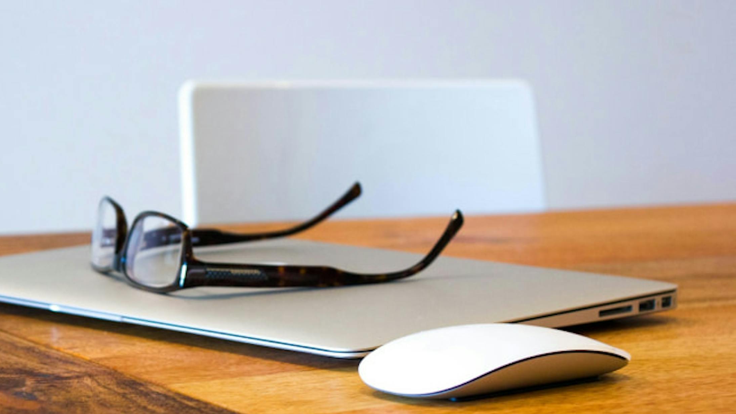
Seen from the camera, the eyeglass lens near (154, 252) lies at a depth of 75.0 cm.
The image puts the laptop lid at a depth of 69.8 cm.
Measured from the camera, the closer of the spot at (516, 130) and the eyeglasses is the eyeglasses.
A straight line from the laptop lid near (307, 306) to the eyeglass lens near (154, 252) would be 9.2 cm long.
